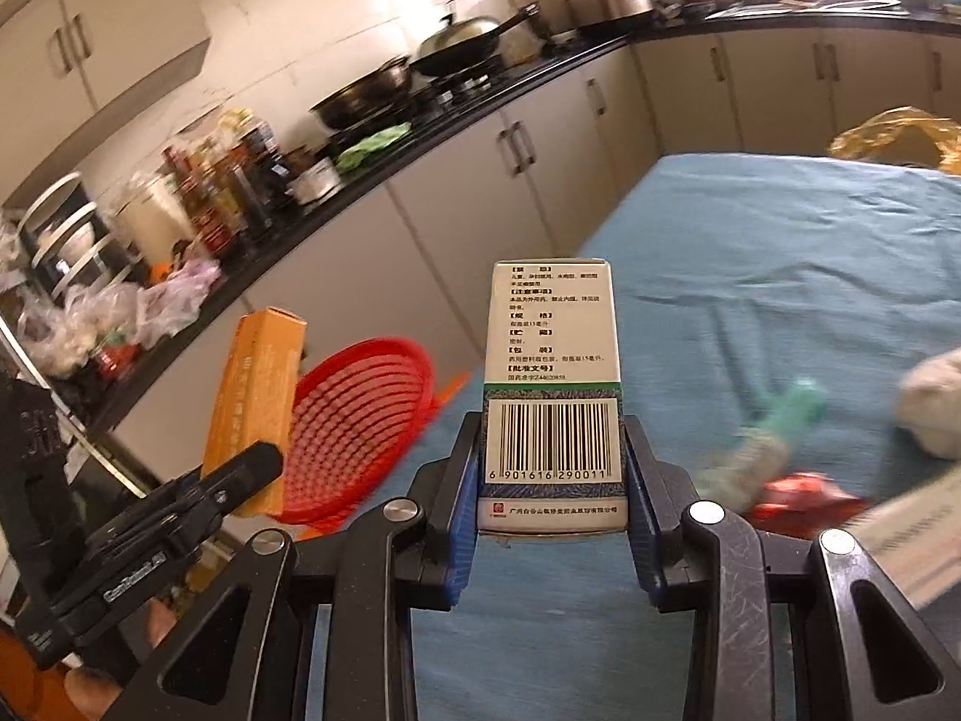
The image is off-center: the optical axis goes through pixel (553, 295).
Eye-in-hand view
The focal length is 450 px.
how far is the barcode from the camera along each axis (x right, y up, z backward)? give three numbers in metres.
(0.002, -0.031, -0.101)
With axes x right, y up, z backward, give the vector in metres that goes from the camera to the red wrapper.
(0.101, -0.076, -0.144)
